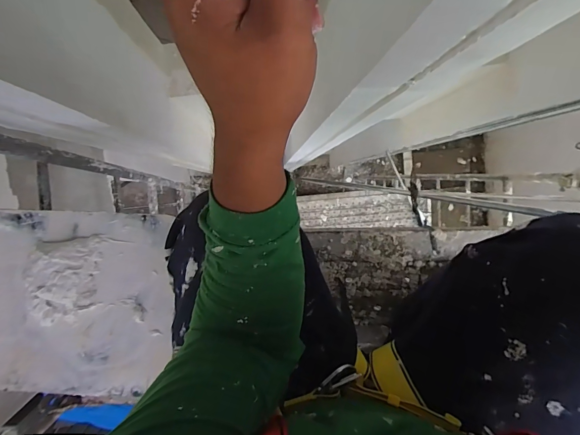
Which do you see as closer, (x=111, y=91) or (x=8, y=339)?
(x=8, y=339)

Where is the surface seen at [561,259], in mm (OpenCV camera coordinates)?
(251, 39, 361)

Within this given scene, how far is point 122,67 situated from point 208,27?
1.004m

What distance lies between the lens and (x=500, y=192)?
2087 millimetres

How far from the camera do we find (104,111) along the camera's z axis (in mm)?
995

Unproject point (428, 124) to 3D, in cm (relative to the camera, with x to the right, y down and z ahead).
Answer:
(83.3, -57.1, 227.9)

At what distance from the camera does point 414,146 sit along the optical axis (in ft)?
7.897

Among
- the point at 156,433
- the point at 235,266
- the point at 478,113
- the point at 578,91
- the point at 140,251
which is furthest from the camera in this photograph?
the point at 478,113

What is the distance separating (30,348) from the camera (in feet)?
2.442

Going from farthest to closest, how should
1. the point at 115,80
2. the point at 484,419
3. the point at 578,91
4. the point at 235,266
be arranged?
the point at 578,91
the point at 115,80
the point at 484,419
the point at 235,266

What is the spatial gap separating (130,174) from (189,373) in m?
1.175

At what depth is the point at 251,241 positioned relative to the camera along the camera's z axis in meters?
0.260

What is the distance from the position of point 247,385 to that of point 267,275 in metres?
0.090

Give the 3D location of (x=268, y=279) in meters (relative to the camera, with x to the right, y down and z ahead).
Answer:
(-0.018, 0.051, 0.292)

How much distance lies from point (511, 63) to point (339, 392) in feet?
4.996

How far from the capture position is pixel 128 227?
2.508 ft

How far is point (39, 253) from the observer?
0.731 m

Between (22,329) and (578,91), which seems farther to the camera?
(578,91)

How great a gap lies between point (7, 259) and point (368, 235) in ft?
2.620

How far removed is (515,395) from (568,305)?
105 mm

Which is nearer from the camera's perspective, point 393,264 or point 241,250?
point 241,250

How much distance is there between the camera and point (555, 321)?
35.7 centimetres

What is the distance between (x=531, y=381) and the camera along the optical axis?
0.370m
